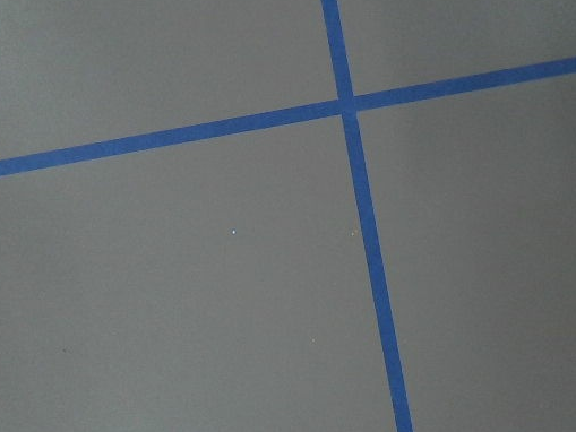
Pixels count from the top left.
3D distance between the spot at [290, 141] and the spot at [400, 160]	7.2 cm
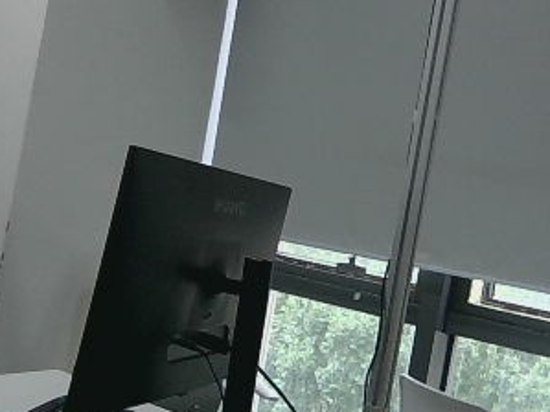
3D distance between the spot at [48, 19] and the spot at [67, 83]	18.0 cm
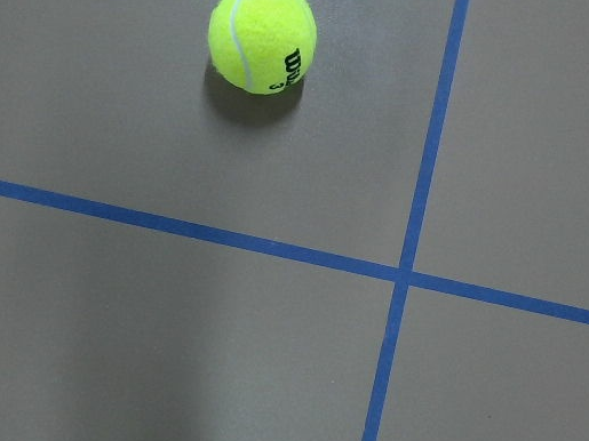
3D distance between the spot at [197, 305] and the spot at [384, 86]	20.3 cm
